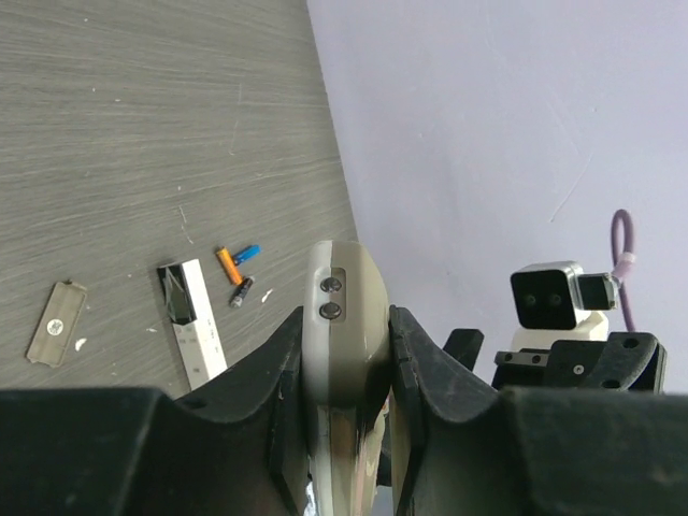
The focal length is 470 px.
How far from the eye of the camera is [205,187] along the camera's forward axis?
0.482 m

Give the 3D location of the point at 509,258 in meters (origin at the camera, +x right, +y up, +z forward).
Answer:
(0.265, -0.001, 0.739)

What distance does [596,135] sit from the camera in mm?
651

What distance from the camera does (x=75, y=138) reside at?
0.361m

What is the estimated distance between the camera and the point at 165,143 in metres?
0.440

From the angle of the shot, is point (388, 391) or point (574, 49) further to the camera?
point (574, 49)

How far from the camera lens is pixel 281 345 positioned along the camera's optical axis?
108mm

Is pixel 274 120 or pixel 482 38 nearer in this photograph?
pixel 274 120

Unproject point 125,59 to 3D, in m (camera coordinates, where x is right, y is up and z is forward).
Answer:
(-0.192, 0.174, 0.410)

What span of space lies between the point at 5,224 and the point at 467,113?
60.7cm

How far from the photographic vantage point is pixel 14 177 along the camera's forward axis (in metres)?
0.317

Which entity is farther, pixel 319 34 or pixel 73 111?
pixel 319 34

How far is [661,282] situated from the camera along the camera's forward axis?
667 millimetres

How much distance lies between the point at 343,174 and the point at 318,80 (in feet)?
0.506

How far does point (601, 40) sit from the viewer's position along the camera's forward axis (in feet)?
2.031

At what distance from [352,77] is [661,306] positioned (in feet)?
1.951

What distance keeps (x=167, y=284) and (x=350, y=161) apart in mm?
455
